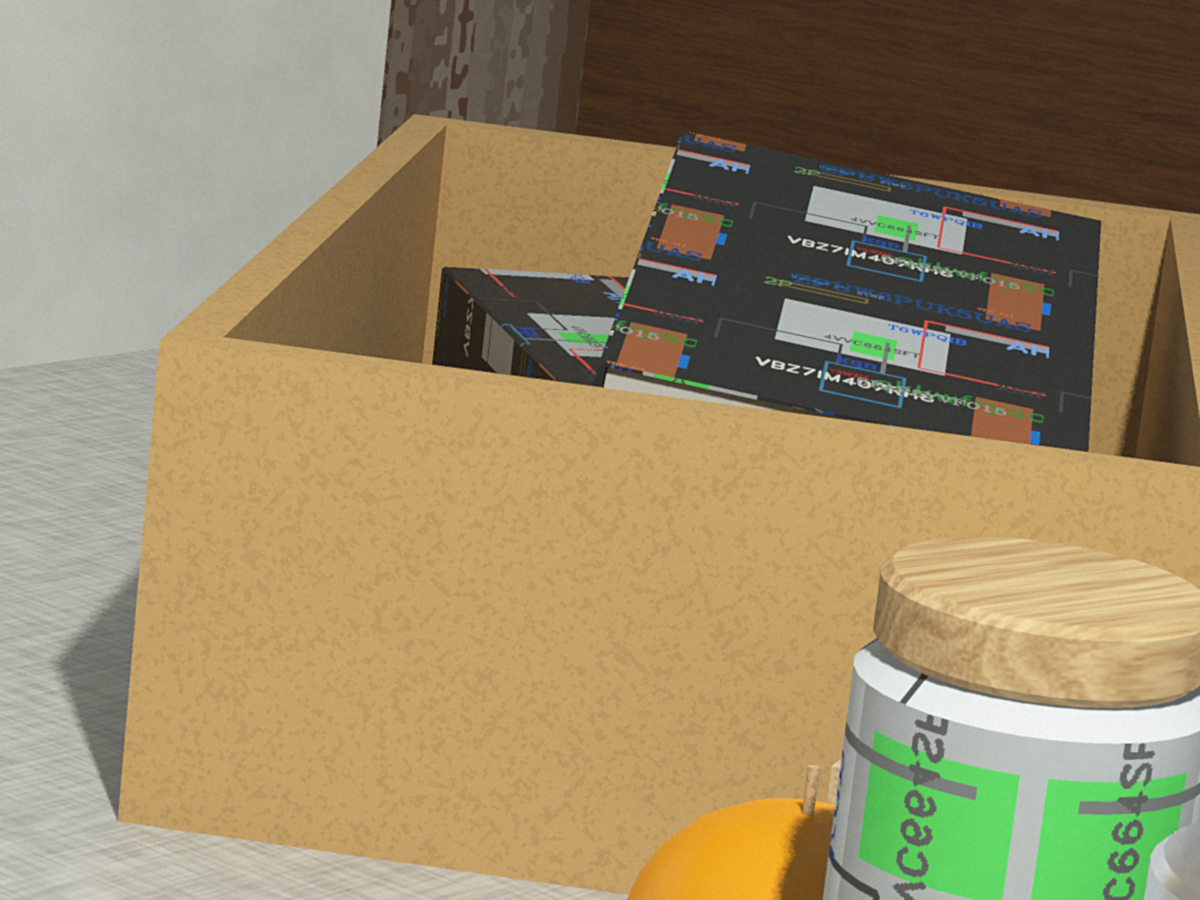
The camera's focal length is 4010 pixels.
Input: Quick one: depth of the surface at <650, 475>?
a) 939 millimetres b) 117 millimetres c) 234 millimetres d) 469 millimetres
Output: a
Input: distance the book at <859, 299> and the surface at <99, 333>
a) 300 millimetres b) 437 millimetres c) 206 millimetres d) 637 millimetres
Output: b
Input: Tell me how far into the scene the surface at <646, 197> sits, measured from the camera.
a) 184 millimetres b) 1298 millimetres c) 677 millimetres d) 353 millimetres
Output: b
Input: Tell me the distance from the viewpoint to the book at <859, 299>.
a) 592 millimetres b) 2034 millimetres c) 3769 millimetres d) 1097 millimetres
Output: d
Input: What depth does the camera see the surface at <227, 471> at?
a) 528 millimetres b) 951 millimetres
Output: b
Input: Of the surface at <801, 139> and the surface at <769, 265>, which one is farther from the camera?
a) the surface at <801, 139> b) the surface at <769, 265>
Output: a
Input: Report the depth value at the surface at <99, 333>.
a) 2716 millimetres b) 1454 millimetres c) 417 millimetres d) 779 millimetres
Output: b
